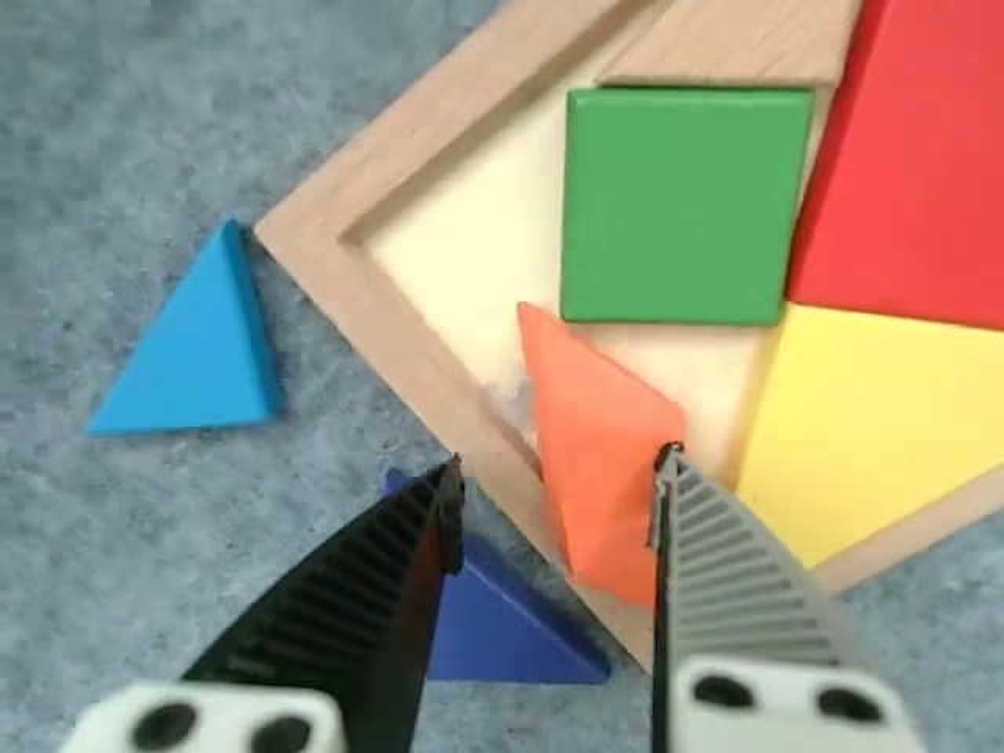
Input: In this picture, how far from the camera is the green square?
a. 0.02 m
b. 0.11 m
c. 0.06 m
d. 0.03 m
Output: b
Input: I'd like the distance from the camera to the yellow triangle at column 879, row 425.
a. 0.06 m
b. 0.57 m
c. 0.12 m
d. 0.26 m
Output: c
Input: I'd like to know the width of the green square.
a. 0.02 m
b. 0.03 m
Output: b
